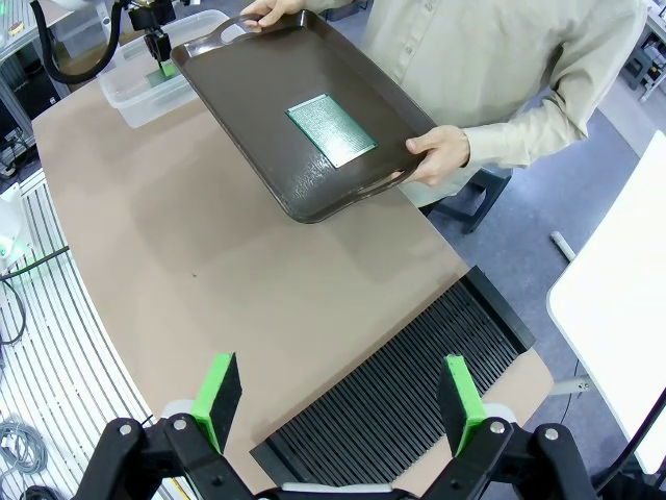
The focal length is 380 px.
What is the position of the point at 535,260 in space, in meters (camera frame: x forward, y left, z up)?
(1.740, -1.045, -0.005)

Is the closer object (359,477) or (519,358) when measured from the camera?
(359,477)

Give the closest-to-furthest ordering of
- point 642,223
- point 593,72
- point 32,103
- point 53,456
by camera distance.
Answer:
point 593,72 < point 53,456 < point 642,223 < point 32,103

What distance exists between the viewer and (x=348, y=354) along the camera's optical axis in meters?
0.594

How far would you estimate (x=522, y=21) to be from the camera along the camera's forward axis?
432mm

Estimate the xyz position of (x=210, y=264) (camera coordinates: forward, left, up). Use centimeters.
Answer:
(61.6, 20.9, -0.7)

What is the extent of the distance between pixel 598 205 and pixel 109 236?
2535mm

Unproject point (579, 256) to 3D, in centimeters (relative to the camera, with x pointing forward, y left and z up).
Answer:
(72.5, -56.1, 0.8)

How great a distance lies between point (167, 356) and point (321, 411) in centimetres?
26.2

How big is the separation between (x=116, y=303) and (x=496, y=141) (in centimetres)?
68.3

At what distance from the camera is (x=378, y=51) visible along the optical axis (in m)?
0.652

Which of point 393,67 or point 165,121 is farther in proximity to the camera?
point 165,121

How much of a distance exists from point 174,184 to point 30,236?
449 mm

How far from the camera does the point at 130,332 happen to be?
1.822 feet

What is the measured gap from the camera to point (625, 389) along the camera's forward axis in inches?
24.11

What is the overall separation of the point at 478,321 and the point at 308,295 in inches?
11.84

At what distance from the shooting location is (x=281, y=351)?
0.582m

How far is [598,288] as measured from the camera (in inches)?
27.37

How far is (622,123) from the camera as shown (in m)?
2.348

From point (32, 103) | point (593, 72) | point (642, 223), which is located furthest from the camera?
point (32, 103)

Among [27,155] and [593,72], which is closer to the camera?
[593,72]

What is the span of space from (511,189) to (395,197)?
1471 mm

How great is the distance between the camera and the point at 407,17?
1.815 ft
